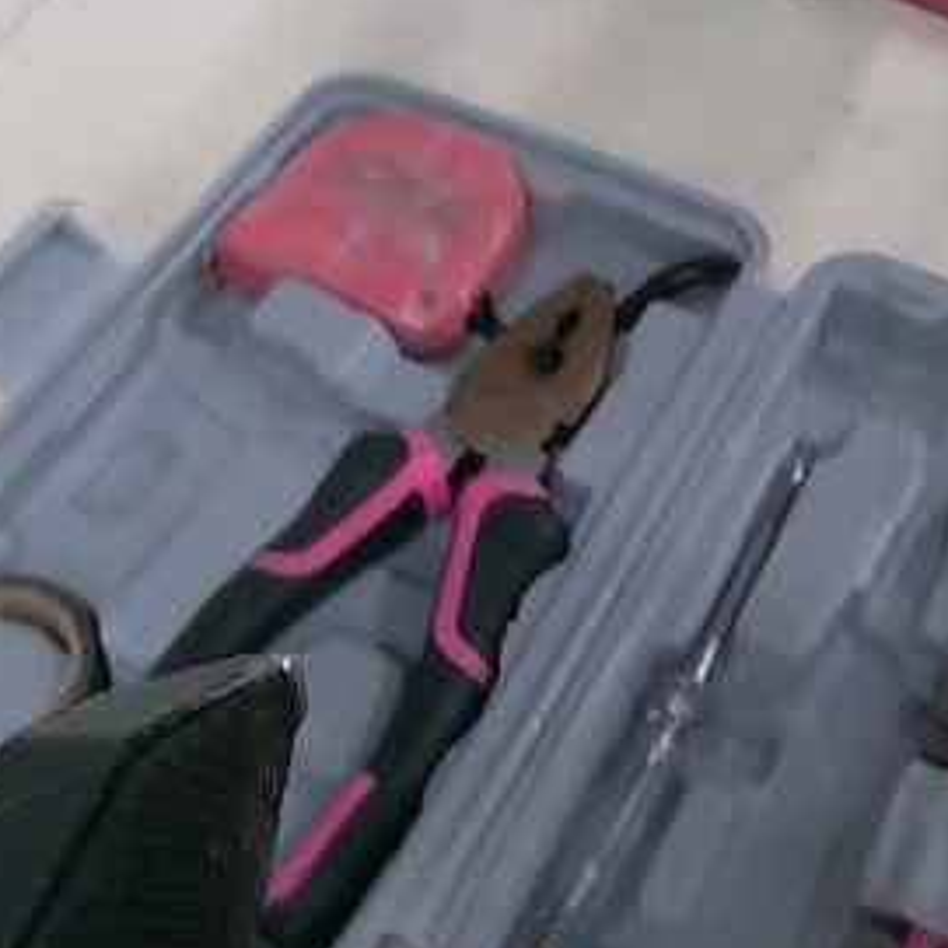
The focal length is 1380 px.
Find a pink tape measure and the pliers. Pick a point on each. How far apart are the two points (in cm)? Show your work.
Pink tape measure: at (404, 211), depth ~ 30.1 cm
Pliers: at (474, 467), depth ~ 27.9 cm
Gap in the image plane ~ 6.1 cm
Depth gap = 30.1 - 27.9 = 2.2 cm
Total distance = sqrt(gap in the image plane**2 + depth gap**2) = sqrt(6.1**2 + 2.2**2) = 6.5 cm
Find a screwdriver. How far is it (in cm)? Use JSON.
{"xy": [634, 788], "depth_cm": 24.4}
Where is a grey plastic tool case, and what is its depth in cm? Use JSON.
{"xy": [176, 414], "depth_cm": 28.2}
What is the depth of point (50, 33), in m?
0.36
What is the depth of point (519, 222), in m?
0.30
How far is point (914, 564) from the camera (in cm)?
27.1
